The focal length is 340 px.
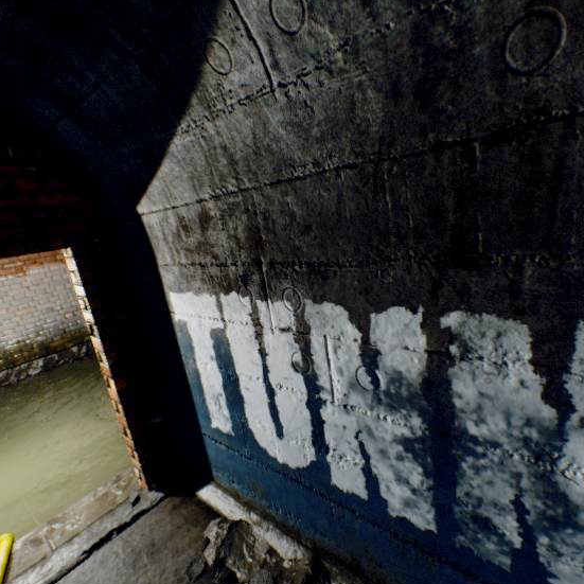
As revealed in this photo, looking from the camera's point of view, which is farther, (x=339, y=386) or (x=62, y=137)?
(x=62, y=137)

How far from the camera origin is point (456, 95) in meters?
0.91

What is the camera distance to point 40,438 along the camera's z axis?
4.97 m

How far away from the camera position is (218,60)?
1.26 metres

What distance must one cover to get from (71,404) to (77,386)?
1.93ft

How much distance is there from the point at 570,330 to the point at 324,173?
0.91m

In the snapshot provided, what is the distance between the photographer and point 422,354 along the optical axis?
1.21 metres

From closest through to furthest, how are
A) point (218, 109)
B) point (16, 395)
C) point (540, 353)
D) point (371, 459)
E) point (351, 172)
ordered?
point (540, 353), point (351, 172), point (218, 109), point (371, 459), point (16, 395)

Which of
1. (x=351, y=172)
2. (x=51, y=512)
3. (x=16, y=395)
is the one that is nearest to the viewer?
(x=351, y=172)

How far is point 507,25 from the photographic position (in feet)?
2.57

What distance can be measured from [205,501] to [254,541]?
682mm

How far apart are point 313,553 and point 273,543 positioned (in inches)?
12.4

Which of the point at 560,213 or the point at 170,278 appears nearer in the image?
the point at 560,213

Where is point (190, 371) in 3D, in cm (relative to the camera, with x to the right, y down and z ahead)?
(-73, 57, 245)

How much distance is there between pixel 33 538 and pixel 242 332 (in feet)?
8.22

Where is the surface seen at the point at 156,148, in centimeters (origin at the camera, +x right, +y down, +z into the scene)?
(-69, -73, 180)

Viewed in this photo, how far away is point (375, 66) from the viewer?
990mm

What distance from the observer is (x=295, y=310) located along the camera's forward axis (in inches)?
62.2

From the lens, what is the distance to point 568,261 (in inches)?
34.0

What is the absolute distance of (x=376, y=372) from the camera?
1366 millimetres

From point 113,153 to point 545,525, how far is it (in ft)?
8.67

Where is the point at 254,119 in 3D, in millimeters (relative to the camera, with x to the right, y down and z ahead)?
(-141, -666, 1340)

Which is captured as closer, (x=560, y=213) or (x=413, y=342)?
(x=560, y=213)
